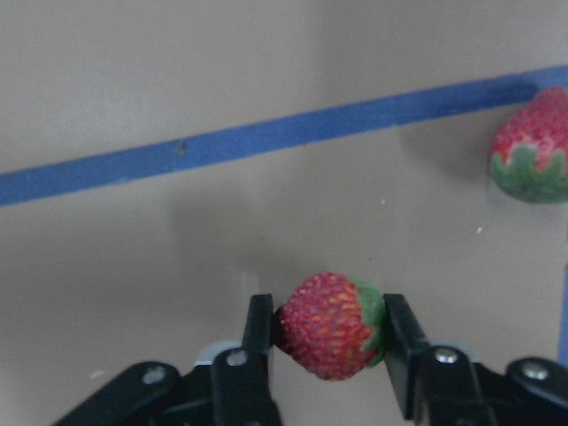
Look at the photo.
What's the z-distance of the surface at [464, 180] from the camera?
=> Looks like 159 millimetres.
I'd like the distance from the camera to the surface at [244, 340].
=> Estimated at 125 millimetres.
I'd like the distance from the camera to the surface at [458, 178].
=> 159 millimetres.
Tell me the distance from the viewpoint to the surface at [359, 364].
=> I'd estimate 140 millimetres.
